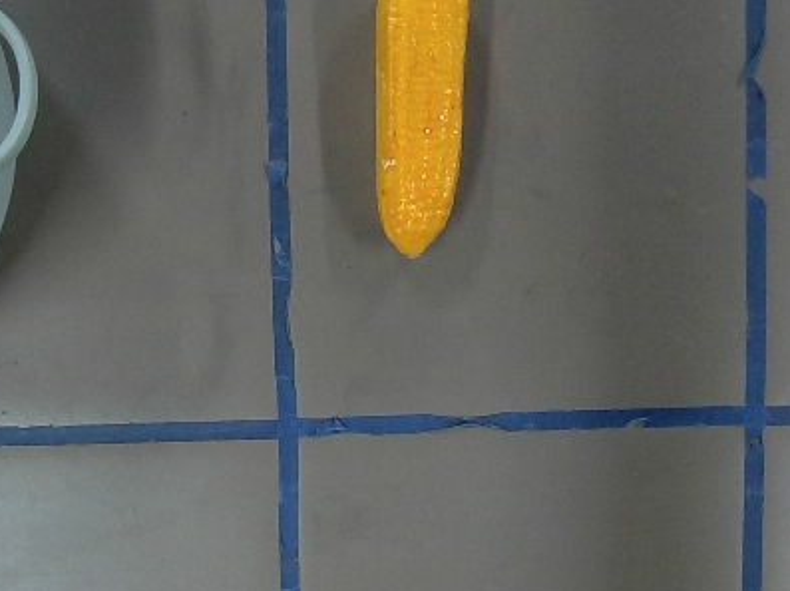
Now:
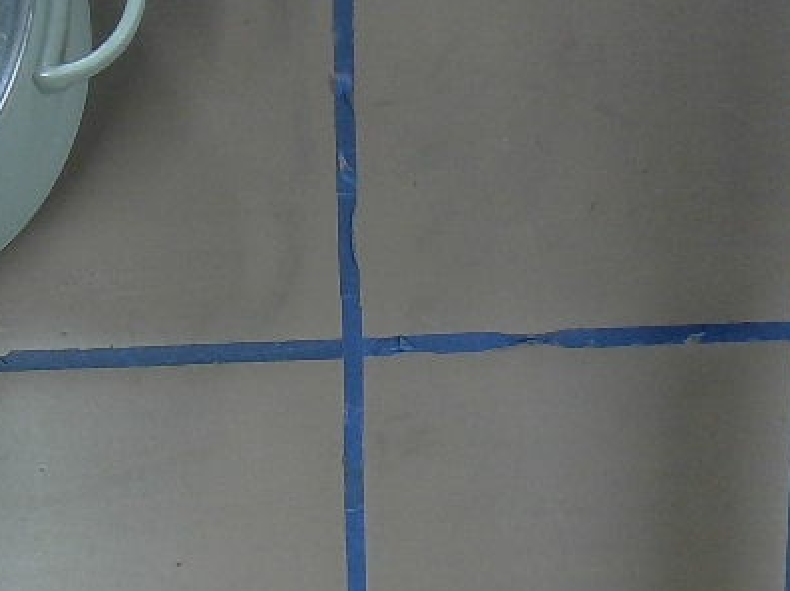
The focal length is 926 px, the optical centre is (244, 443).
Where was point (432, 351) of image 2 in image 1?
[367, 432]
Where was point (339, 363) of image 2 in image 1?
[274, 443]
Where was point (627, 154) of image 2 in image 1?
[564, 237]
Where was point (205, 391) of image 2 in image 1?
[141, 469]
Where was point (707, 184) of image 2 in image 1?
[648, 267]
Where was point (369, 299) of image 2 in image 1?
[303, 380]
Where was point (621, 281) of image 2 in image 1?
[560, 364]
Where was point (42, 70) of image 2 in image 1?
out of view
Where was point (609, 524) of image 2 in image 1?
out of view
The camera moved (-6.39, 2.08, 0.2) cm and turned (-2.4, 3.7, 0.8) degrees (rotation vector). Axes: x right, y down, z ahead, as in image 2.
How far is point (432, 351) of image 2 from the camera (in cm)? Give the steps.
In image 1: (367, 432)
Lens distortion: small
With the camera's turn undone = (367, 432) rotated by (2.4, -3.7, -0.8) degrees = (306, 392)
Parallax in x = 306 - 432 = -126 px
Pixels from centre = 306 - 244 = 62 px
Depth = (focal length * move right - pixels from centre * move ahead) / parallax = (926 * (-6.39) - 62 * 0.2) / (-126) = (-5917.14 - 12.4) / (-126) = -5929.54 / (-126) = 47.1 cm
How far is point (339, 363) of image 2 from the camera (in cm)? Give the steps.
In image 1: (274, 443)
Lens distortion: small
With the camera's turn undone = (274, 443) rotated by (2.4, -3.7, -0.8) degrees = (214, 404)
Parallax in x = 214 - 339 = -125 px
Pixels from centre = 214 - 244 = -30 px
Depth = (focal length * move right - pixels from centre * move ahead) / parallax = (926 * (-6.39) - (-30) * 0.2) / (-125) = (-5917.14 - (-6)) / (-125) = -5911.14 / (-125) = 47.3 cm
